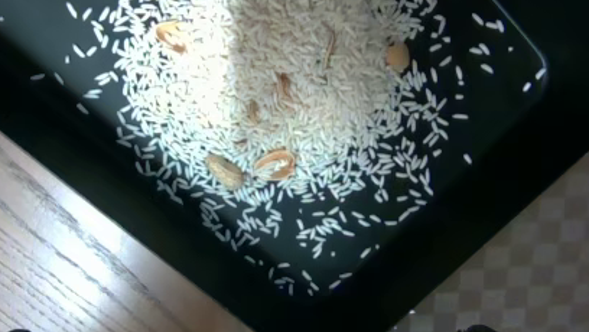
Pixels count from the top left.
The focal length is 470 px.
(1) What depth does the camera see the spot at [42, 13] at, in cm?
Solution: 19.5 cm.
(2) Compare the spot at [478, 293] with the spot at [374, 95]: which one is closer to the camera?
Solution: The spot at [374, 95].
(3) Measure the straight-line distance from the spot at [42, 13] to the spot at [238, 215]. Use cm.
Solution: 12.7 cm.
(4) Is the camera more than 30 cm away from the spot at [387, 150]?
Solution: No.
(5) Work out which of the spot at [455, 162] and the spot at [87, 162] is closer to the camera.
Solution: The spot at [87, 162].
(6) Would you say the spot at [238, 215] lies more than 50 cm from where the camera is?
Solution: No.
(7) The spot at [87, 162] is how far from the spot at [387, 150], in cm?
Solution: 14.0 cm.
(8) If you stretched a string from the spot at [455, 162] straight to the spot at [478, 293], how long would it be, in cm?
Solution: 7.5 cm.
